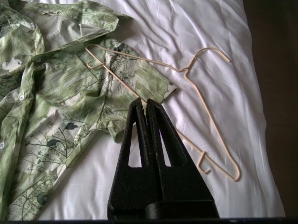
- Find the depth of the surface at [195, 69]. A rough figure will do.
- about 17 in
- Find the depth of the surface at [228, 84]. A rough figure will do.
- about 17 in
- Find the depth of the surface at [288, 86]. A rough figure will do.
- about 53 in
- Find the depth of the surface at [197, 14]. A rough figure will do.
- about 20 in
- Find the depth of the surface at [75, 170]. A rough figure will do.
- about 13 in
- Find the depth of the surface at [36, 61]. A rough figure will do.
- about 17 in
